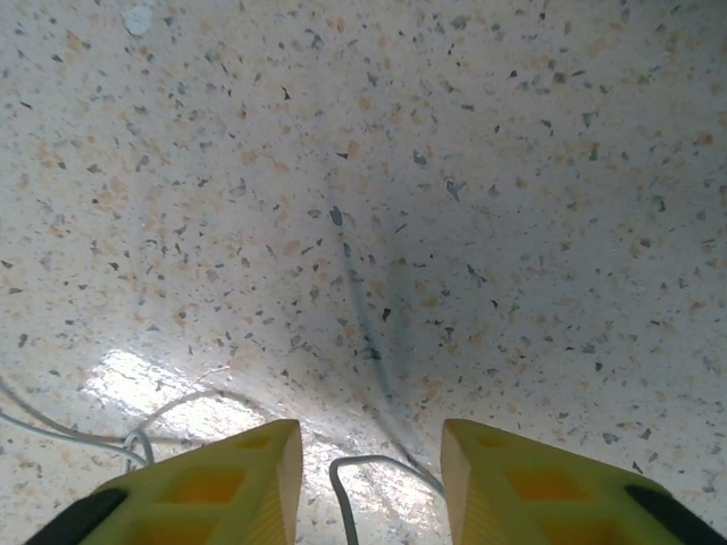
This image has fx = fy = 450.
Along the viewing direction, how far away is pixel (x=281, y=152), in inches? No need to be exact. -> Approximately 5 in
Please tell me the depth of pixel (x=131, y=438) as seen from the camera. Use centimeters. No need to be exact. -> Approximately 13 cm
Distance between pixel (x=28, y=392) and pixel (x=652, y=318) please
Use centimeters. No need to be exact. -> Approximately 18 cm
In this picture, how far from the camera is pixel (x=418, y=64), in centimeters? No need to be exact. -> Approximately 11 cm
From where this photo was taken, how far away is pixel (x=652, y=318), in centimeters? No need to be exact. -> Approximately 12 cm
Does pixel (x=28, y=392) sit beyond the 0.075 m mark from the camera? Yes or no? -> Yes
